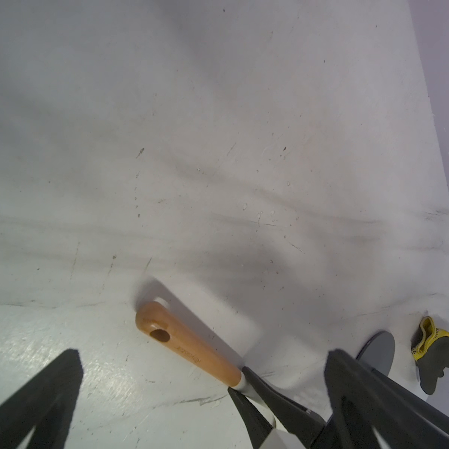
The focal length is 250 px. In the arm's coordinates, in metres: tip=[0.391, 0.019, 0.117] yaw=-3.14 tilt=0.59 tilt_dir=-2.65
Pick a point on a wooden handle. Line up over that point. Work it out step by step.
Wooden handle: pixel (156, 321)
Spot straight below the gripper: (136, 271)
Offset right in the image ≈ 0.010 m
Offset up in the image ≈ -0.035 m
Image right, in the arm's axes = (cos(yaw), sin(yaw)) = (cos(-3.14), sin(-3.14)) = (-1.000, -0.002)
Image up, in the arm's axes = (-sin(yaw), cos(yaw)) = (0.002, -1.000)
Move = offset right × image right + offset up × image up = 0.010 × (-1.000, -0.002) + (-0.035) × (0.002, -1.000) = (-0.010, 0.035) m
New position = tip + move = (0.391, 0.019) + (-0.010, 0.035) = (0.381, 0.054) m
Distance to move = √((-0.010)² + 0.035²) = 0.036 m
Lined up before the move (within 0.02 m)? 0.036 ≥ 0.02, so no
